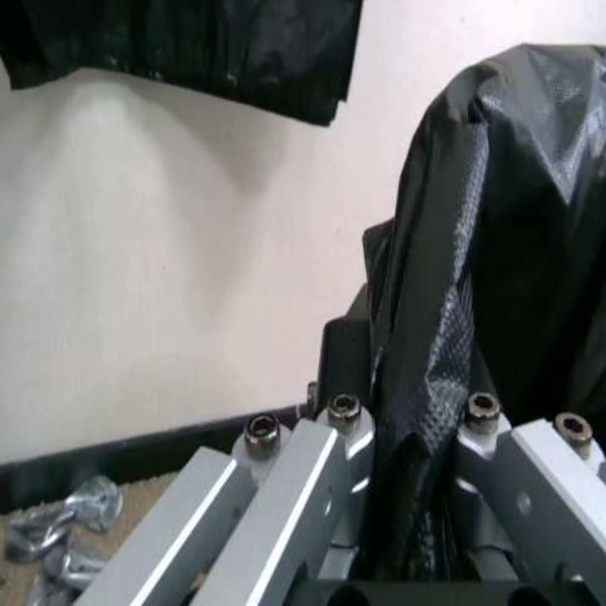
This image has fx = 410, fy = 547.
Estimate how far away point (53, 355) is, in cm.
42.2
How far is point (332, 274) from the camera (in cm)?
53.8
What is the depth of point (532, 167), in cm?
12.4
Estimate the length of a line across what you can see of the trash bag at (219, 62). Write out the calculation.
Actual size ≈ 23.8 cm
Opposite edges: (3, 62), (352, 62)
Size in the image = 352 - 3 = 349 px
